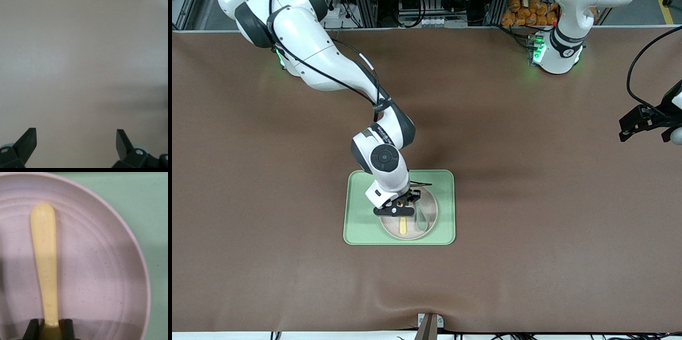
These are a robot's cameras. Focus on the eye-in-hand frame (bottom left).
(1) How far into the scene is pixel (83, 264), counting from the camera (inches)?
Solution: 6.2 in
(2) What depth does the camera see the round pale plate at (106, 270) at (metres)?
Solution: 0.158 m
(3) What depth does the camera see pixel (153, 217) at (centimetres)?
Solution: 16.5 cm
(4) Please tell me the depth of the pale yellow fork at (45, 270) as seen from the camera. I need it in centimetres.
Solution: 14.2 cm
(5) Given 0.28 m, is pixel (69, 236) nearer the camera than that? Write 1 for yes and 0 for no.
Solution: 1
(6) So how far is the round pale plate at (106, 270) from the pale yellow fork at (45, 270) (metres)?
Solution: 0.054 m
